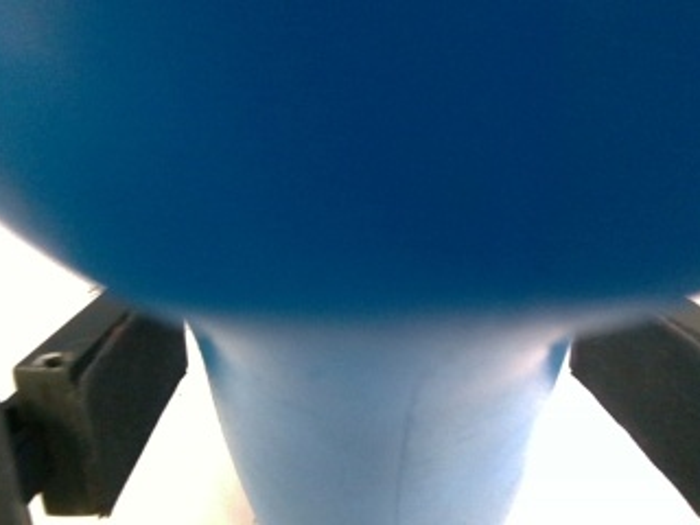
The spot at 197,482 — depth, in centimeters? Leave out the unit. 14.3
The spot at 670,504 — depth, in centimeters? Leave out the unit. 13.6
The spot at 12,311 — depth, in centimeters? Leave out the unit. 18.7
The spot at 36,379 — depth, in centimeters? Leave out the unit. 6.0
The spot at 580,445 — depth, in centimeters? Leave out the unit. 14.6
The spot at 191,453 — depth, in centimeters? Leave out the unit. 14.9
